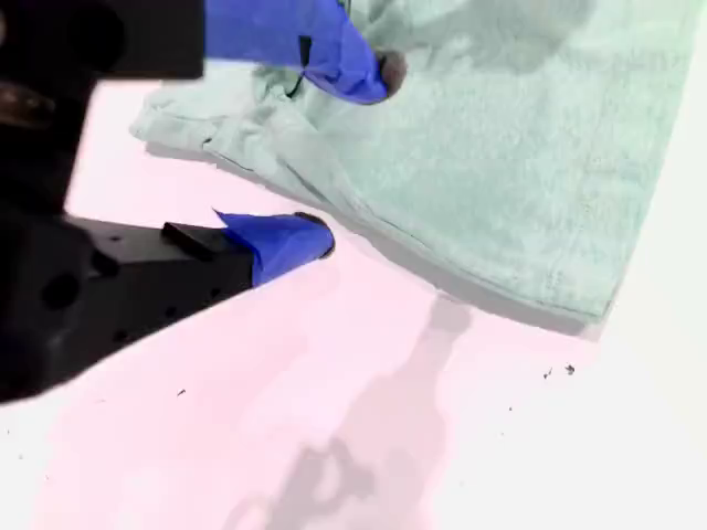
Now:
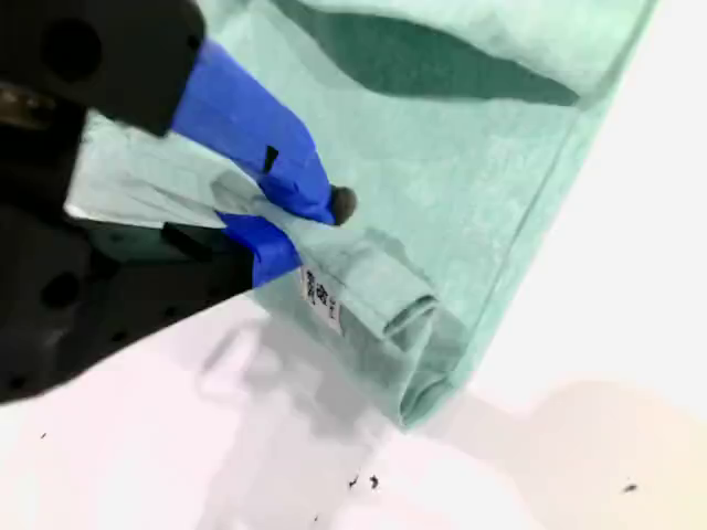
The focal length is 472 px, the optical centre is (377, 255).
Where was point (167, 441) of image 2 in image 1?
[300, 392]
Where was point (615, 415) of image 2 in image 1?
out of view
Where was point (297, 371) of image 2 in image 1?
[446, 305]
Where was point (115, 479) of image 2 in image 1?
[233, 443]
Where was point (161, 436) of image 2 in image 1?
[293, 389]
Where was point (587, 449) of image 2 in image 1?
out of view
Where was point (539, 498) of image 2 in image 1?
out of view
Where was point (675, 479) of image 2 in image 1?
out of view
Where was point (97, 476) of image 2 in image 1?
[211, 444]
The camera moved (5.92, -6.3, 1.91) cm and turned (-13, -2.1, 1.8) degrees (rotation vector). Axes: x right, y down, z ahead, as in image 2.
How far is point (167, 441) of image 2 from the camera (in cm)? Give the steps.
Same point in image 1: (300, 392)
Lens distortion: too large to triangulate
Estimated depth ≈ 19.1 cm
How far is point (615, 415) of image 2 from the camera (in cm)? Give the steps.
Same point in image 1: out of view, so can't triangulate
Estimated depth ≈ 11.1 cm
